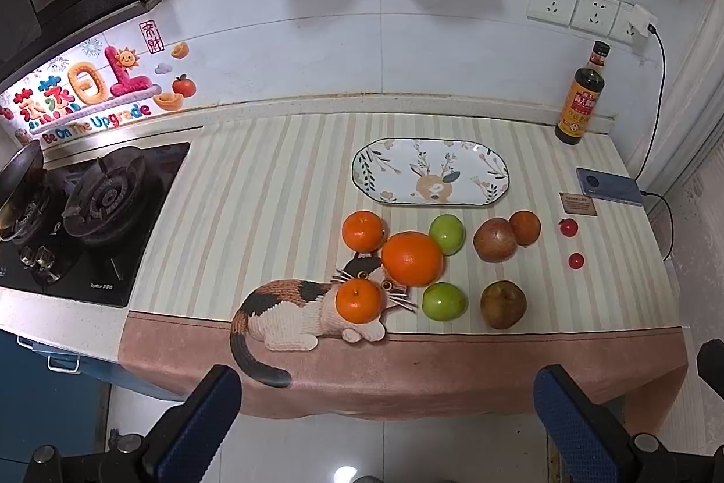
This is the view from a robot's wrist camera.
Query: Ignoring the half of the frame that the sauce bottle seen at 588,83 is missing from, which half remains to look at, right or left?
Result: right
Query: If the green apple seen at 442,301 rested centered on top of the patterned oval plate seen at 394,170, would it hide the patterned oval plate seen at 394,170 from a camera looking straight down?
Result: no
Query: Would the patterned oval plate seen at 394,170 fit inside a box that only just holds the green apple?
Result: no
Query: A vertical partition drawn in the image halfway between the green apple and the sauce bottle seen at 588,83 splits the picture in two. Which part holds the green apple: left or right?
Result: left
